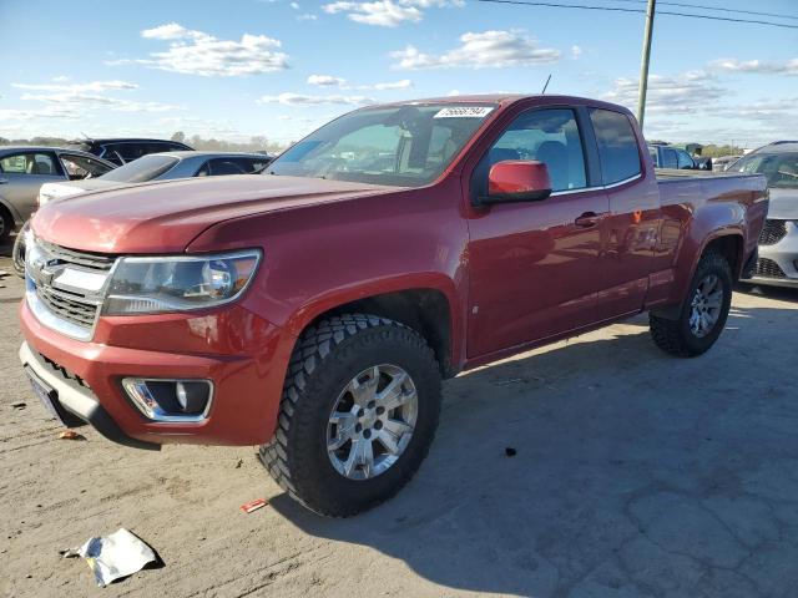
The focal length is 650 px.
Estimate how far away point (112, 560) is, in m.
2.627
